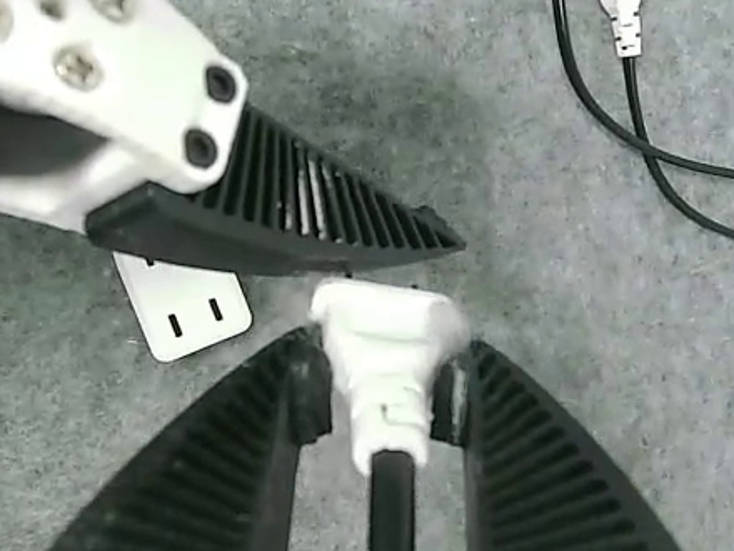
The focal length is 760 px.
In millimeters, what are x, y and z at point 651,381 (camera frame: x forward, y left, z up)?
(289, -109, -41)

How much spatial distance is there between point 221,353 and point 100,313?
39 millimetres

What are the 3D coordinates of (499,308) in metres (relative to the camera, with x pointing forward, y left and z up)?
(0.274, -0.048, -0.012)

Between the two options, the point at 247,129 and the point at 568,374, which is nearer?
the point at 247,129

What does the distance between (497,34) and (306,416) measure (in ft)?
0.651

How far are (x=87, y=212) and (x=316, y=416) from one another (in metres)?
0.047

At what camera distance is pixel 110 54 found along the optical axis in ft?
0.327

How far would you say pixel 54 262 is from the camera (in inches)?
9.52

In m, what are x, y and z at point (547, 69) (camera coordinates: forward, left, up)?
(0.277, -0.068, 0.077)

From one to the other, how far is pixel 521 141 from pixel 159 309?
0.140 metres

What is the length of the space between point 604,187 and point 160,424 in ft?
0.587

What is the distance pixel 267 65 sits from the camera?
0.255 m

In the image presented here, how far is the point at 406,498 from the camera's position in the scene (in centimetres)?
11.0

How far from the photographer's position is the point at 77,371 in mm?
244

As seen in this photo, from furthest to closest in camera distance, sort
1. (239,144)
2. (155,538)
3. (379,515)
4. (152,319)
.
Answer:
(152,319), (239,144), (379,515), (155,538)

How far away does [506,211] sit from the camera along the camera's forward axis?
0.901 feet

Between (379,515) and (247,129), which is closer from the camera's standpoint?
(379,515)

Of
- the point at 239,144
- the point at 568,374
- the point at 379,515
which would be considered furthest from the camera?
the point at 568,374

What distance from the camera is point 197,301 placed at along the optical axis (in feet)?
0.775

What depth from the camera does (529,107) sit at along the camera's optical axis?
27.6 centimetres

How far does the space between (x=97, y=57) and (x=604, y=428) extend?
24.0 cm

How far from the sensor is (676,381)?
0.956 ft

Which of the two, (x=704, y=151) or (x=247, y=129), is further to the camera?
(x=704, y=151)
